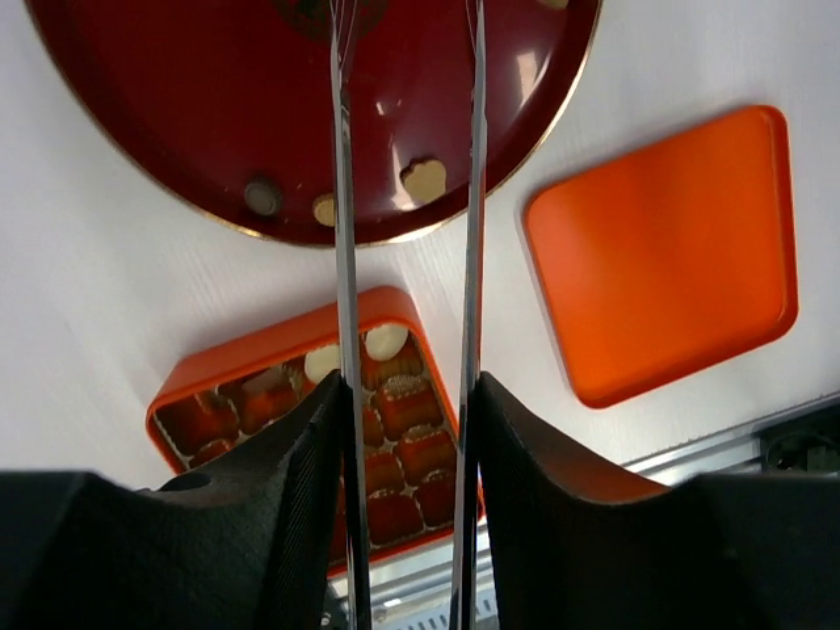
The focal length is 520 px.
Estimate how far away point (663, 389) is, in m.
0.425
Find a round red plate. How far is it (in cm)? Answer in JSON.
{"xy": [211, 91], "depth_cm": 29.8}
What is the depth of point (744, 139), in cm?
34.8
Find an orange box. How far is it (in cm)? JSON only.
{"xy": [202, 377], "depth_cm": 32.1}
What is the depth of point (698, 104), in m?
0.336
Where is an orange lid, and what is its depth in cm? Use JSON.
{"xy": [663, 252], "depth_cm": 37.4}
